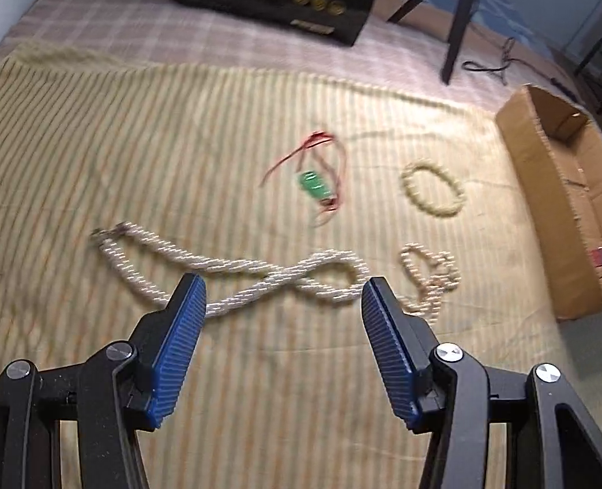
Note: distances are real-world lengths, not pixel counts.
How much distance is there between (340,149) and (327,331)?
0.482 feet

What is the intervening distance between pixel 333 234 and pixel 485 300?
0.455 feet

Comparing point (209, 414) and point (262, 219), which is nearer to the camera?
point (209, 414)

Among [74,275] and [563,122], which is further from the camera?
[563,122]

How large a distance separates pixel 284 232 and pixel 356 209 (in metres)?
0.06

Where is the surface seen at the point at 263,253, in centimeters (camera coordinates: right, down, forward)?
(-2.4, 0.6, 23.1)

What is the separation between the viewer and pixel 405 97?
328 mm

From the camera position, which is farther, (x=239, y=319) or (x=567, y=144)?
(x=567, y=144)

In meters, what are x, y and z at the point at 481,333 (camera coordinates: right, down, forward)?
(0.140, 0.074, 0.248)

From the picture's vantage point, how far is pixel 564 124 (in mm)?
366

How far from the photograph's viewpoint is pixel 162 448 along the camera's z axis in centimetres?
16.9

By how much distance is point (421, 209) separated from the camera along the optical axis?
10.97 inches

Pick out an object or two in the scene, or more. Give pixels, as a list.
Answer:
- smaller tangled bead strand [429,278]
- cream bead bracelet [432,191]
- long twisted pearl rope necklace [227,266]

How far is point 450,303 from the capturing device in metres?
0.25

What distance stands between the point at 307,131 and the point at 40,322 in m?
0.24

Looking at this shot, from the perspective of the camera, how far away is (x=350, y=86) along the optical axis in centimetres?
31.4

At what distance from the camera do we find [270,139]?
268mm

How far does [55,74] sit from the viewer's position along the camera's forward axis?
9.28 inches
